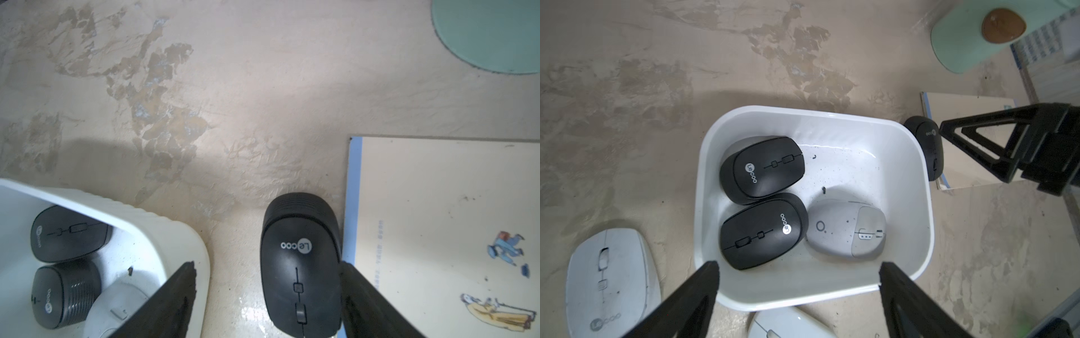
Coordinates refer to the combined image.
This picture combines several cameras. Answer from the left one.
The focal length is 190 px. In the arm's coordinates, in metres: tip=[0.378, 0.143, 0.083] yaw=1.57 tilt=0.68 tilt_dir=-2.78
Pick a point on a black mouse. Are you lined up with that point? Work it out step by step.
Black mouse: pixel (301, 263)
Going straight down, the gripper lands at: (283, 255)
Offset right in the image ≈ 0.012 m
Offset up in the image ≈ -0.003 m
Image right, in the arm's axes = (cos(yaw), sin(yaw)) = (cos(1.57), sin(1.57)) = (0.001, 1.000)
Image up, in the arm's axes = (-sin(yaw), cos(yaw)) = (-1.000, 0.001)
Move = offset right × image right + offset up × image up = 0.012 × (0.001, 1.000) + (-0.003) × (-1.000, 0.001) = (0.003, 0.012) m
Target = tip + move = (0.378, 0.143) + (0.003, 0.012) = (0.381, 0.155) m
Length of the move = √(0.003² + 0.012²) = 0.012 m
Lined up (within 0.02 m)? 0.012 < 0.02, so yes
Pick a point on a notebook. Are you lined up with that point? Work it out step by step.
Notebook: pixel (438, 205)
Going straight down, the gripper lands at: (283, 255)
Offset right in the image ≈ 0.105 m
Offset up in the image ≈ 0.033 m
Image right, in the arm's axes = (cos(yaw), sin(yaw)) = (cos(1.57), sin(1.57)) = (0.001, 1.000)
Image up, in the arm's axes = (-sin(yaw), cos(yaw)) = (-1.000, 0.001)
Move = offset right × image right + offset up × image up = 0.105 × (0.001, 1.000) + 0.033 × (-1.000, 0.001) = (-0.033, 0.105) m
Target = tip + move = (0.378, 0.143) + (-0.033, 0.105) = (0.345, 0.248) m
Length of the move = √((-0.033)² + 0.105²) = 0.110 m
Lined up (within 0.02 m)? 0.110 ≥ 0.02, so no
